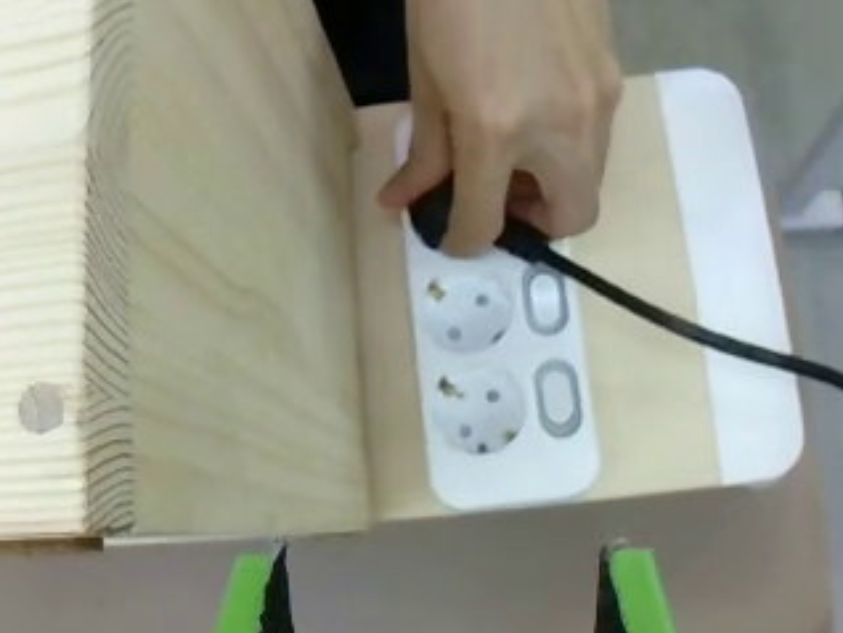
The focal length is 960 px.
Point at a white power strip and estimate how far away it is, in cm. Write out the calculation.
Location: (494, 319)
Opposite edges: (417, 371), (585, 352)
Span in the image = √((585 − 417)² + (371 − 352)²) = 169 px
Physical span ≈ 7.0 cm
Depth = focal length × physical span / span in the image = 960 × 7.0 / 169 = 39.8 cm
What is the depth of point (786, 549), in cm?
44.9
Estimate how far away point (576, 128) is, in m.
0.335
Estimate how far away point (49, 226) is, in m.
0.146
